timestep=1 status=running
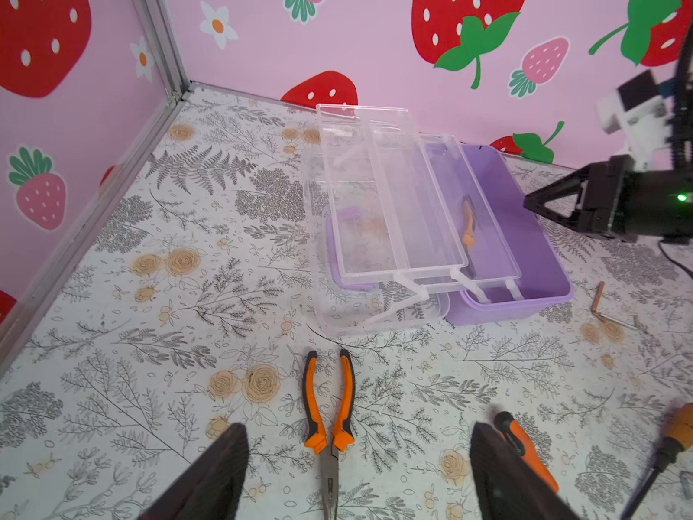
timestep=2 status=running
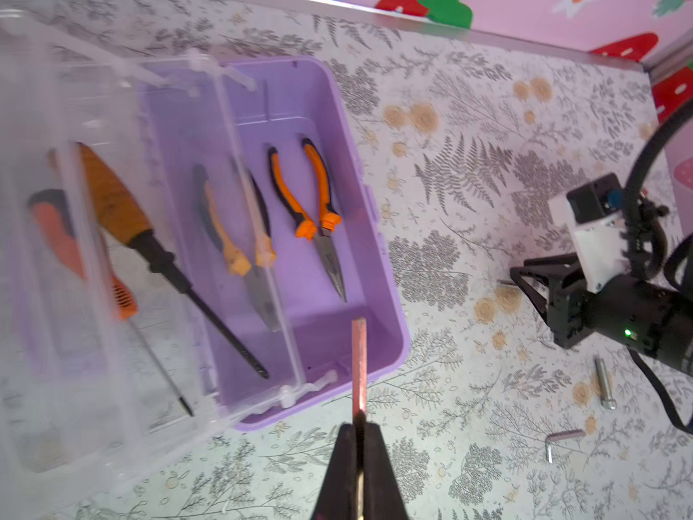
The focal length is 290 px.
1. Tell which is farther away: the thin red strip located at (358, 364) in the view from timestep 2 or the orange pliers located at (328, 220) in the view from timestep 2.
orange pliers
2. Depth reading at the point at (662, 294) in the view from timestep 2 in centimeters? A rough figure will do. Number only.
23
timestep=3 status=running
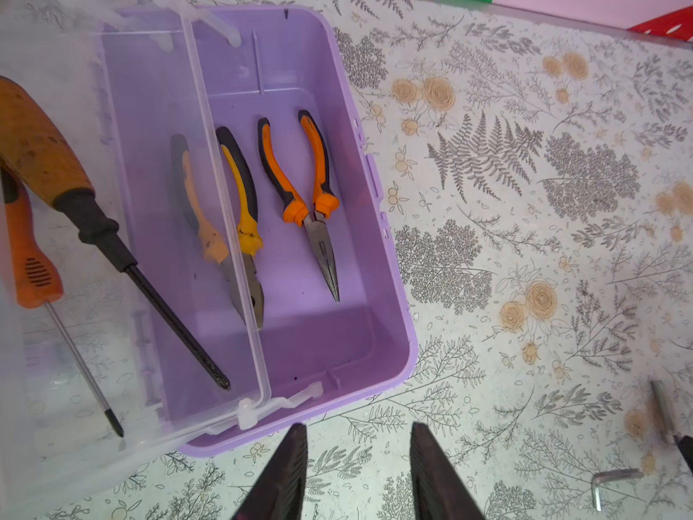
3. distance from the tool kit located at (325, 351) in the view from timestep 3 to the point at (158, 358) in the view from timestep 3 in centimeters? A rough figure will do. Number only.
12
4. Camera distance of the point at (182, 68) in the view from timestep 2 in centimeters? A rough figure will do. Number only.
22
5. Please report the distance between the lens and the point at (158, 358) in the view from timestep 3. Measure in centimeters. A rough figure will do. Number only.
16
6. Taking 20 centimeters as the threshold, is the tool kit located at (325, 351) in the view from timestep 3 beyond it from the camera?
yes
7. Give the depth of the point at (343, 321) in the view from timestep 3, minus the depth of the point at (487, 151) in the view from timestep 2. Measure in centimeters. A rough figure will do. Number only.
-13
